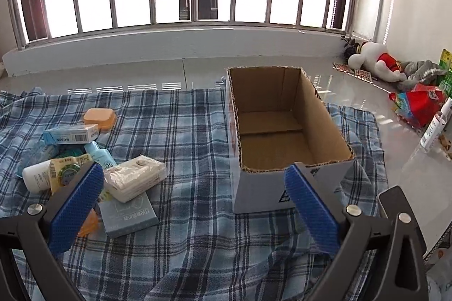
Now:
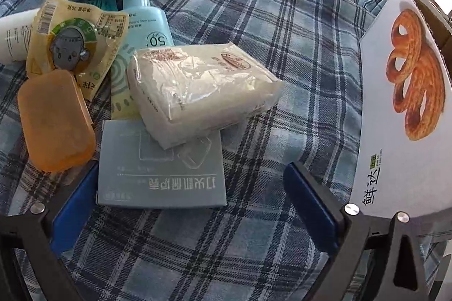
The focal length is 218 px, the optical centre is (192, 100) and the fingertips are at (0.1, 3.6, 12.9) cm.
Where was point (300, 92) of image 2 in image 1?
[185, 163]
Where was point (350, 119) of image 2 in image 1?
[219, 163]
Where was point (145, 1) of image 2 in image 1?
[96, 146]
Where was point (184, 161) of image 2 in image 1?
[134, 206]
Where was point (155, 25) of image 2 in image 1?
[105, 158]
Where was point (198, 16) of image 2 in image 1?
[124, 145]
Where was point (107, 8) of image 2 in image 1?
[78, 154]
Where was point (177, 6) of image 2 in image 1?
[112, 143]
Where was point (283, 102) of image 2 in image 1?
[177, 171]
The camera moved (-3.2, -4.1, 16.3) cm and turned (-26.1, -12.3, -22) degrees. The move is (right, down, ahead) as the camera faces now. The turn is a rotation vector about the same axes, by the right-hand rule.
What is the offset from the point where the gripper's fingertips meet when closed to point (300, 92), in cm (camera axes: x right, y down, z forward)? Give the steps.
In image 1: (185, 163)
Lens distortion: too large to triangulate
Depth by eye ~ 15.1 cm
Right of the camera ~ 8.1 cm
Down from the camera ~ -0.6 cm
From the fingertips = (right, down, depth) - fingertips = (8.1, -0.6, 15.1) - (0.1, 3.6, 12.9) = (8.0, -4.2, 2.2) cm
Between the fingers? no
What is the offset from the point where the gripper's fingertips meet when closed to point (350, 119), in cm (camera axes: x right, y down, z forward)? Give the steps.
In image 1: (219, 163)
Lens distortion: too large to triangulate
Depth by eye ~ 14.0 cm
Right of the camera ~ 12.6 cm
Down from the camera ~ 1.5 cm
From the fingertips = (right, down, depth) - fingertips = (12.6, 1.5, 14.0) - (0.1, 3.6, 12.9) = (12.5, -2.1, 1.1) cm
Between the fingers? no
